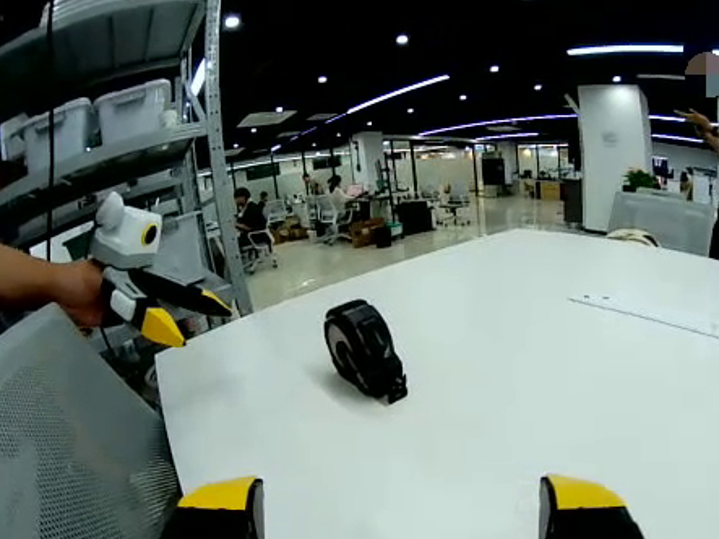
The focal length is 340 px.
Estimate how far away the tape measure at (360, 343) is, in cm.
34.0
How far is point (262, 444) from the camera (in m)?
0.286
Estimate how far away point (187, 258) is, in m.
1.047
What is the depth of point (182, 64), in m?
0.988
